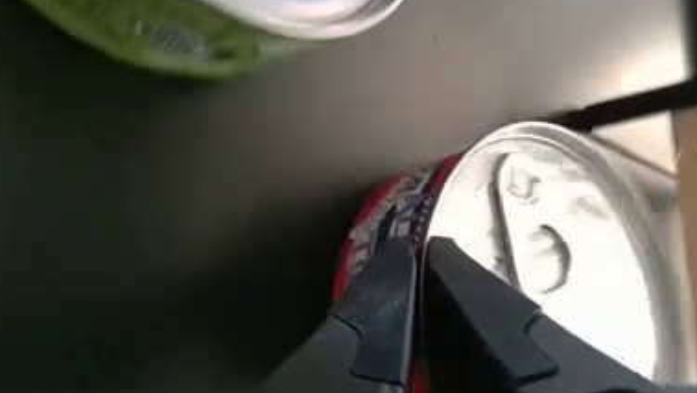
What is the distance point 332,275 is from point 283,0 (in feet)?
0.208

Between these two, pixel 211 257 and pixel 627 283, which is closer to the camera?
pixel 211 257

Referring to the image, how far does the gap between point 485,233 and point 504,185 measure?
13 millimetres

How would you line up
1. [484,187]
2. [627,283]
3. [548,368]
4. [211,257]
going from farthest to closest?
[627,283], [484,187], [211,257], [548,368]

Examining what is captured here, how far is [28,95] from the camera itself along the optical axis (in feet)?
0.307

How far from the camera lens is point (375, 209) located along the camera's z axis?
0.133 meters

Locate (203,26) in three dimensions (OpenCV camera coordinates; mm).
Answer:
(-21, -25, 88)

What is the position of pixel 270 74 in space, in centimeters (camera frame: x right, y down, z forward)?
(-1.7, -2.6, 12.8)

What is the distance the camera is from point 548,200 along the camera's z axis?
0.151 meters

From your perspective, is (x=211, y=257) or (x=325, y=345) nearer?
(x=325, y=345)

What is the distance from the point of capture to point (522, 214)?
0.470 ft

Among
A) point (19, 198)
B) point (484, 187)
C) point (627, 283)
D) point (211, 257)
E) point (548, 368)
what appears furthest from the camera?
point (627, 283)

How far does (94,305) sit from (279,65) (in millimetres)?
62

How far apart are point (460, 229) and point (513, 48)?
0.104 metres

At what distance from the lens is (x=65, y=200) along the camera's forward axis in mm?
96

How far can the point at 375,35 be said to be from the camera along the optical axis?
15.4 cm

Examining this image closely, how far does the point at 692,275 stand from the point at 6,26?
208mm

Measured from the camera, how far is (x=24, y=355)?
8.9 centimetres

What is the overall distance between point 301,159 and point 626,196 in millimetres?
99

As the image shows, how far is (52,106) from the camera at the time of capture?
9.6 centimetres

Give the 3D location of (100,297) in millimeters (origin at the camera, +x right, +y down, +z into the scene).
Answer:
(-40, 16, 98)

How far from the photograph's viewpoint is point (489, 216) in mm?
136

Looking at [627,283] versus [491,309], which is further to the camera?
[627,283]
